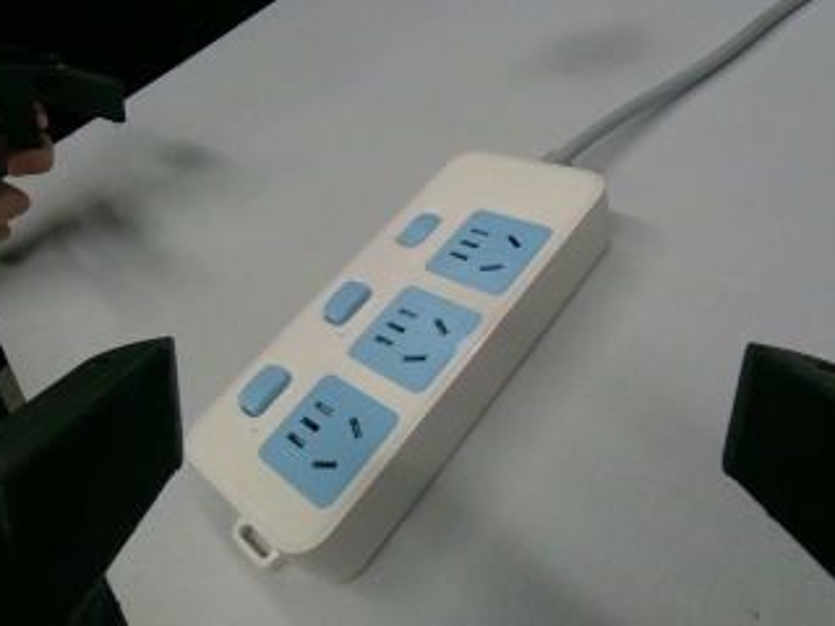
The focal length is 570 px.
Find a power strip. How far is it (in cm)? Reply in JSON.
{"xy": [322, 442], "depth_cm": 16.9}
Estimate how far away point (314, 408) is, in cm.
17.8
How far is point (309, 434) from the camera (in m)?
0.172
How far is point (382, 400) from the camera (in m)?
0.171
